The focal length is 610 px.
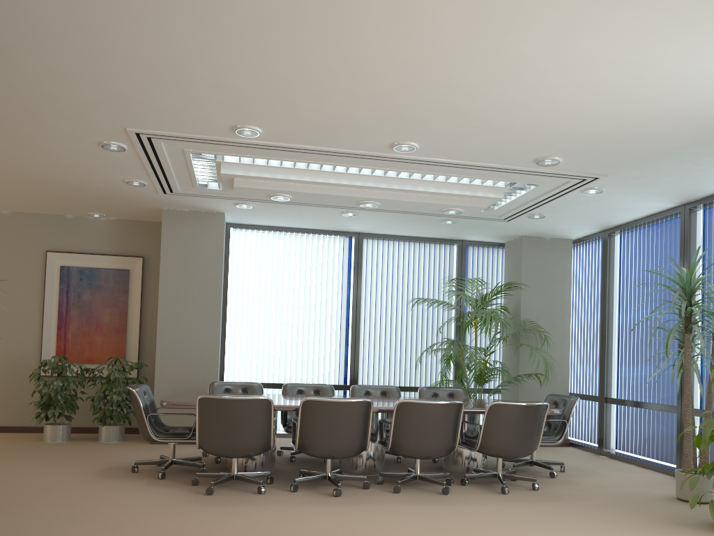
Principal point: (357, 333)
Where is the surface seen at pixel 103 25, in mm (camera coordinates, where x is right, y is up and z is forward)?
(-1431, 1737, 3471)

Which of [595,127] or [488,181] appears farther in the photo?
[488,181]

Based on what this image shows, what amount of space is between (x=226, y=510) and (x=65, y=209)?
17.9ft

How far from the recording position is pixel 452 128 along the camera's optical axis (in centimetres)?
485

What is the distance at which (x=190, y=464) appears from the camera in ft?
19.9

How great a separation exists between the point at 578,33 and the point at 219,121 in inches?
108

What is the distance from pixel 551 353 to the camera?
8954mm

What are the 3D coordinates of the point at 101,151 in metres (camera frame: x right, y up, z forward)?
(-2.38, 1.69, 5.72)

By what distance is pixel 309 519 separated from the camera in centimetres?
457

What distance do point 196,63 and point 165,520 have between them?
10.2ft

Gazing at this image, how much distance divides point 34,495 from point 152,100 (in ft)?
10.7

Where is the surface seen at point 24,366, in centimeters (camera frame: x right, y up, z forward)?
(-457, -45, 847)

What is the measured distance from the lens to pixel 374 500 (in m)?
5.25

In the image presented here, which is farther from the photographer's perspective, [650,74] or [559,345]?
[559,345]

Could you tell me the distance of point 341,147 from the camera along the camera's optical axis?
5.39m

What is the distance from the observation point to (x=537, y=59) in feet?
12.1

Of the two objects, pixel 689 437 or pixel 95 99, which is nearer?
pixel 95 99

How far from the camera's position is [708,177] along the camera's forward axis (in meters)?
5.88

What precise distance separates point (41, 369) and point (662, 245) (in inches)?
314

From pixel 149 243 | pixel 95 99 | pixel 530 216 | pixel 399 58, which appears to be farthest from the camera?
pixel 149 243

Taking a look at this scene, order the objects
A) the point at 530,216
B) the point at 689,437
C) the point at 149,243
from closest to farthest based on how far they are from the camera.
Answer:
1. the point at 689,437
2. the point at 530,216
3. the point at 149,243

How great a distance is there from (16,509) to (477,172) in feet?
16.1

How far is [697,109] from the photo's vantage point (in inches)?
170
